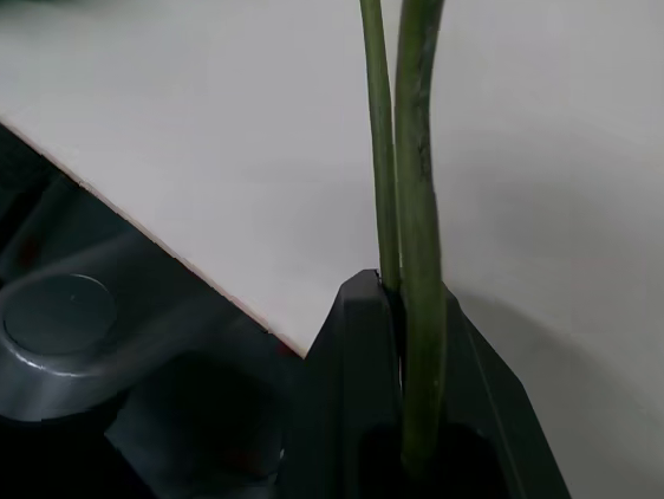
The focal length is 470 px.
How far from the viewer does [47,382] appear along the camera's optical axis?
224 mm

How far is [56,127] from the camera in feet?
0.451

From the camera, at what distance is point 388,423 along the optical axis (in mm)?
58

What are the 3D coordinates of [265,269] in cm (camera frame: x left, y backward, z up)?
(1.7, -12.1, -0.5)

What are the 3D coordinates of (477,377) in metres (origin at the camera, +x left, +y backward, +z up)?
(-0.020, -0.065, -0.018)

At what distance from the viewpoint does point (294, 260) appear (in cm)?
11.8

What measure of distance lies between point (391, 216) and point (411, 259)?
26 mm

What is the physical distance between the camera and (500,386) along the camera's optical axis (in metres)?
0.064

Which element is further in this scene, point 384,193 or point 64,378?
point 64,378

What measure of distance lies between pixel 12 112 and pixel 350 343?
0.136 metres

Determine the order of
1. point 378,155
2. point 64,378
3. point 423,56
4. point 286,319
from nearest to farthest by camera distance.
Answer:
point 423,56 → point 378,155 → point 286,319 → point 64,378

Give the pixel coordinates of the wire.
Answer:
(421, 192)

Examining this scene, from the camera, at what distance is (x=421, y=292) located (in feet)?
0.205

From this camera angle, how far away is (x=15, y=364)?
0.221m

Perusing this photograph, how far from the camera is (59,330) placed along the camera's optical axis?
9.26 inches

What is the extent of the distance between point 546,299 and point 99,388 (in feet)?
0.734

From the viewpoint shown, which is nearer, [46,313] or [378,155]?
[378,155]

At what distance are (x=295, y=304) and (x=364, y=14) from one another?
0.070 meters
